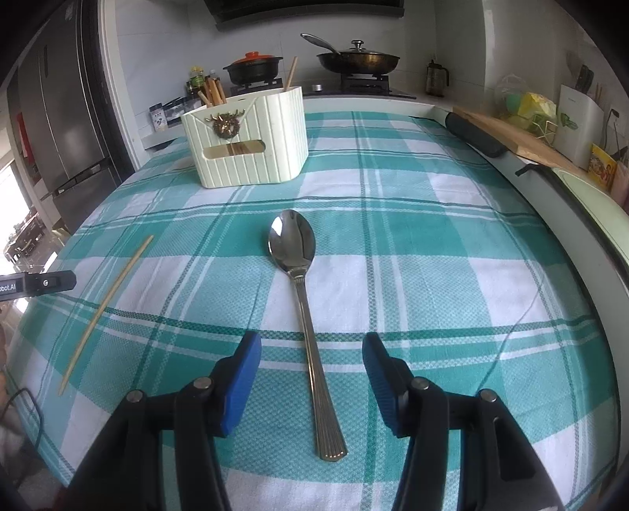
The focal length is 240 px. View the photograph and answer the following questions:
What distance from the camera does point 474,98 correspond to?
0.559 m

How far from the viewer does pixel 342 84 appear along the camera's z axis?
70.4 cm

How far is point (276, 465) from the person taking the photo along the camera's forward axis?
10.4 centimetres

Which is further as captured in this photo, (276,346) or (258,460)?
(276,346)

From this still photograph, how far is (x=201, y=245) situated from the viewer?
241 mm

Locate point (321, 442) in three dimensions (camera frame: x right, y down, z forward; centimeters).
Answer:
(0.6, 9.6, 11.1)

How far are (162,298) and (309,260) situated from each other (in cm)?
14.0

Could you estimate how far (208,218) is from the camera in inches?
10.83

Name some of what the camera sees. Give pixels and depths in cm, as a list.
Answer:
- metal spoon (305, 315): 17.0 cm
- cream utensil holder (252, 146): 27.7 cm

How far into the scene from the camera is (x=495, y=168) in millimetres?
331

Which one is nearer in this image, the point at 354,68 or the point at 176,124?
the point at 354,68

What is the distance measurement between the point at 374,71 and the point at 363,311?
2.968ft

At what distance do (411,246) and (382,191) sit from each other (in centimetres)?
10.2

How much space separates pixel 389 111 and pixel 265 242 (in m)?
0.620

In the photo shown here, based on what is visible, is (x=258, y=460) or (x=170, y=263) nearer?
(x=258, y=460)

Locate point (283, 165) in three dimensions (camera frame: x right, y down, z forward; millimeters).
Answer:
(-36, -141, 298)

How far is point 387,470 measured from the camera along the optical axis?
95mm

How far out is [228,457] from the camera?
106 mm
